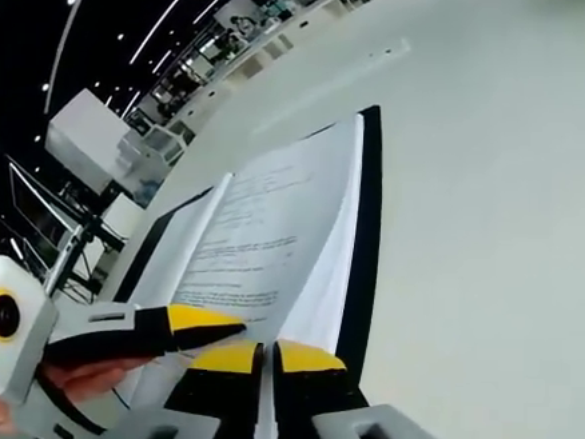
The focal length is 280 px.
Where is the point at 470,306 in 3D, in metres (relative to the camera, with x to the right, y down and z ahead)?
(0.078, 0.037, 0.100)

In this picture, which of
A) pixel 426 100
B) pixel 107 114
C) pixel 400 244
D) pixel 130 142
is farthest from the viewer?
pixel 107 114

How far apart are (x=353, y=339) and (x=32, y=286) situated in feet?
0.57

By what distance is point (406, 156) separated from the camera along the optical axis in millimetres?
184

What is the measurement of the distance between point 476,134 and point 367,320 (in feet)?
0.45

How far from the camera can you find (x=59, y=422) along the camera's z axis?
0.08 m

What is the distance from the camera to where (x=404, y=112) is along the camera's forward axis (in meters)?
0.22

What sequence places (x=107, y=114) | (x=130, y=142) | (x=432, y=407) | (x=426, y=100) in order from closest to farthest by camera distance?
(x=432, y=407) → (x=426, y=100) → (x=130, y=142) → (x=107, y=114)

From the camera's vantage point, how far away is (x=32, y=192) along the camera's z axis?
1.435ft

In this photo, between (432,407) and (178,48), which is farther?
(178,48)

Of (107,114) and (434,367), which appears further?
(107,114)

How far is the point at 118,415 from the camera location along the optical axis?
197mm

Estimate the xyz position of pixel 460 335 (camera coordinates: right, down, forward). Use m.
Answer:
(0.072, 0.048, 0.096)

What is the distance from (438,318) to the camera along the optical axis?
10.7 cm

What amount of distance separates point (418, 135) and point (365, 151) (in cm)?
4.6

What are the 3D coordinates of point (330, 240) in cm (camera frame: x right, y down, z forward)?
(2.4, 1.3, 17.4)

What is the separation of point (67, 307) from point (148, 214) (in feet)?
1.81

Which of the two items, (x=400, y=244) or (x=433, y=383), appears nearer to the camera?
(x=433, y=383)

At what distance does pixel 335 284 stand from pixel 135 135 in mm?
4082

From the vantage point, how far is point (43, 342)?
4.11 inches

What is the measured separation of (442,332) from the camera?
0.10 m

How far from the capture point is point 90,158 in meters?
3.45

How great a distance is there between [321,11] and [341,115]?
6.811ft
